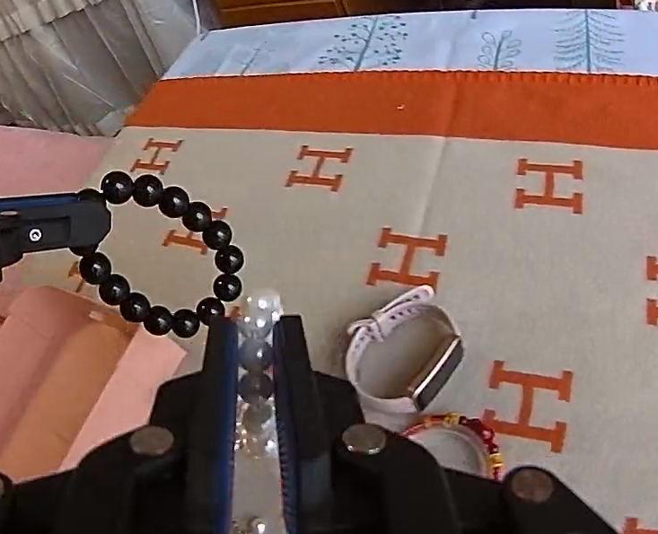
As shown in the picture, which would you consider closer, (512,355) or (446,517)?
(446,517)

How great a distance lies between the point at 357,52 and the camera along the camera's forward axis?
19.25 inches

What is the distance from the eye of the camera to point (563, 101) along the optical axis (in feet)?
1.23

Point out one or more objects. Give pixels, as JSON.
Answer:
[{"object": "white pearl-bead bracelet", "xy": [258, 361]}, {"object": "black round-bead bracelet", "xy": [166, 258]}]

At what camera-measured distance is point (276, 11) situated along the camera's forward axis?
1.17m

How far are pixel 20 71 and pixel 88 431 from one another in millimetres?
1670

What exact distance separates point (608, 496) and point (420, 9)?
4.134 ft

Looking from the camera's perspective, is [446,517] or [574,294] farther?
[574,294]

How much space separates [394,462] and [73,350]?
0.36 metres

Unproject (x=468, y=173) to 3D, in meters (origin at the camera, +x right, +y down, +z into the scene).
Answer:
(0.097, -0.062, 0.366)

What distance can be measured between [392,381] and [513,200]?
0.461 feet

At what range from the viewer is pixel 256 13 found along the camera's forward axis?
47.00 inches

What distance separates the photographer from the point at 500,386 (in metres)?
0.28

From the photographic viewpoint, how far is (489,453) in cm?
25.9

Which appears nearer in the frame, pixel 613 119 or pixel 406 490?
pixel 406 490

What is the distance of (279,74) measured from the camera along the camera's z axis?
502mm

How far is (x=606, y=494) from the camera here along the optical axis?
230 mm

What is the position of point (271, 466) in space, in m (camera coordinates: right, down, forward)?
(-0.029, 0.112, 0.293)
